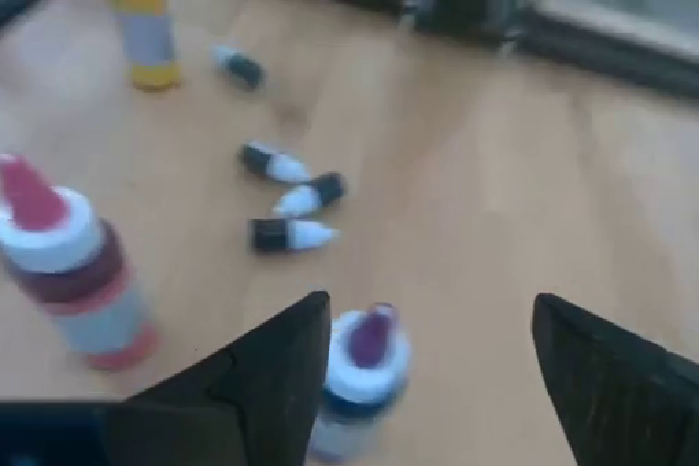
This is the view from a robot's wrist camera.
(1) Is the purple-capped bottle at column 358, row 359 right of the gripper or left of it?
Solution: The purple-capped bottle at column 358, row 359? left.
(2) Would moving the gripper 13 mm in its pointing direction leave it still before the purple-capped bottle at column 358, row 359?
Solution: Yes.
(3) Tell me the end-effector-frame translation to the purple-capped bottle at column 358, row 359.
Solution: You'd move 22 mm left, 31 mm down and 29 mm forward.
